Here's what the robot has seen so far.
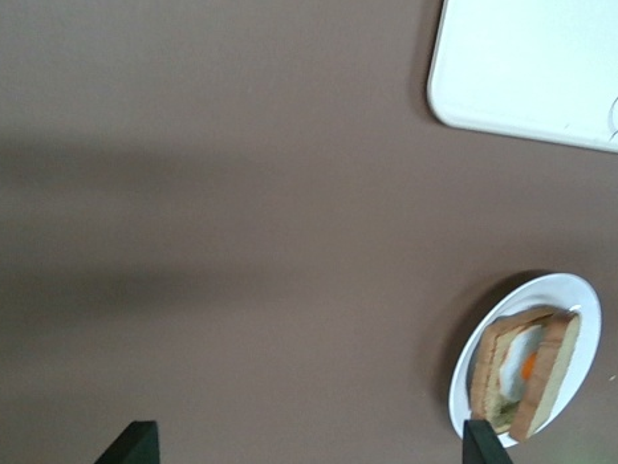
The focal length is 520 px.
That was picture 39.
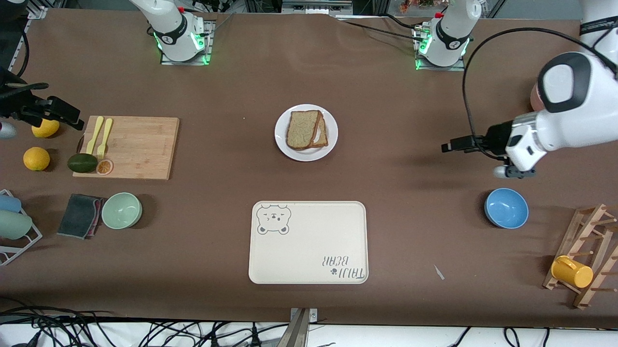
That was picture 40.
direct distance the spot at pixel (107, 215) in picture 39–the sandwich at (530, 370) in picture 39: 44.8 centimeters.
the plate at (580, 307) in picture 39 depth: 56.6 centimeters.
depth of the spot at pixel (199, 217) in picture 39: 38.2 centimeters.
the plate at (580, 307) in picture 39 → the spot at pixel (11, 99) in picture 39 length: 57.2 centimeters.
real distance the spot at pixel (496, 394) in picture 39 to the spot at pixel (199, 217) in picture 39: 37.1 centimeters.
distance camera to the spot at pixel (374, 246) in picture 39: 45.4 centimeters.
